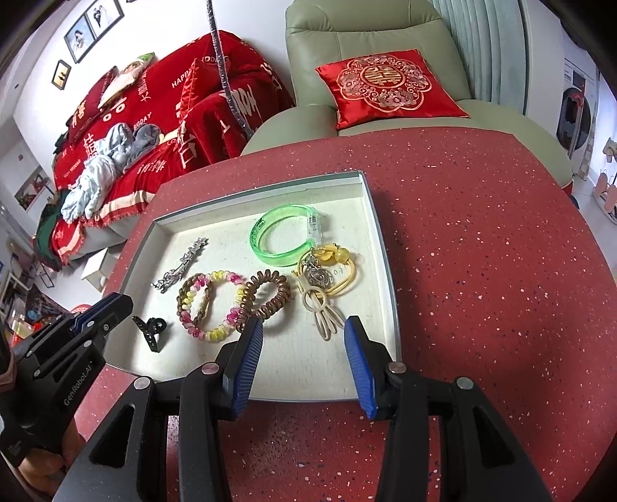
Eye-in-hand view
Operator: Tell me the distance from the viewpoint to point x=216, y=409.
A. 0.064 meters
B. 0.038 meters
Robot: A
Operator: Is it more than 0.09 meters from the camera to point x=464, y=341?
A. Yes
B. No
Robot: A
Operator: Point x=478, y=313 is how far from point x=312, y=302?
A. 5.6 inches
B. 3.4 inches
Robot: A
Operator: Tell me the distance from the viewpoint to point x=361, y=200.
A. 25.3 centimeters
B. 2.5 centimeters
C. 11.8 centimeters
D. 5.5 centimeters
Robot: A
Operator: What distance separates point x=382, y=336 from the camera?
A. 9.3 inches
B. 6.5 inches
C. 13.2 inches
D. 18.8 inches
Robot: B
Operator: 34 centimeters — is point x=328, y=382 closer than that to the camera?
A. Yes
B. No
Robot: A
